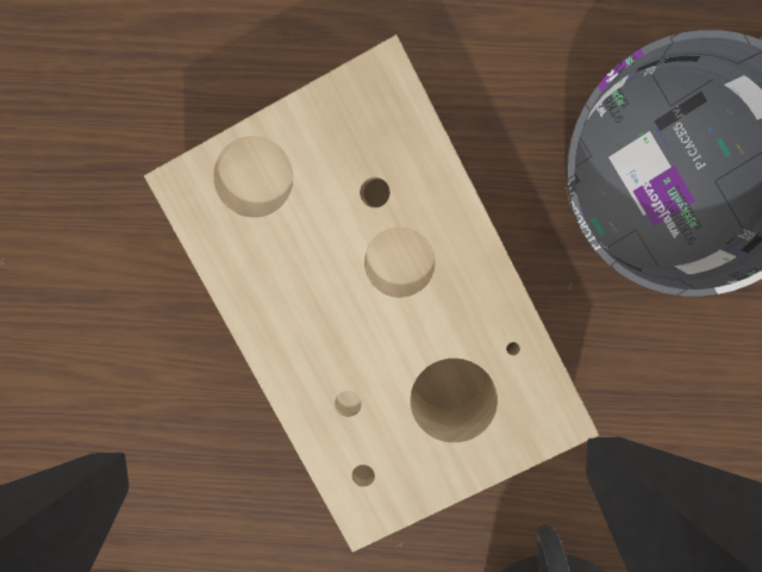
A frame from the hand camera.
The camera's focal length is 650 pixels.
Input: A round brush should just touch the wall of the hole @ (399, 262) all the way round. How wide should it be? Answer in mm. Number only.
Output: 33
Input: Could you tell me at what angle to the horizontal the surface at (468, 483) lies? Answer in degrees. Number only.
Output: 0
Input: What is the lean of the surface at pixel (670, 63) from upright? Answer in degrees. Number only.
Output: 12
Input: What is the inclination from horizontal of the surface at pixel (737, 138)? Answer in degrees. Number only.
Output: 0
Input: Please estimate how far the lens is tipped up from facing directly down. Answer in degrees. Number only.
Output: 8
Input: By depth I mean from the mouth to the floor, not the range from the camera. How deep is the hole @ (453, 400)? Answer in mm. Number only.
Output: 54
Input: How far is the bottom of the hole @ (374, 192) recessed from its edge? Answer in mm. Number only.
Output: 26
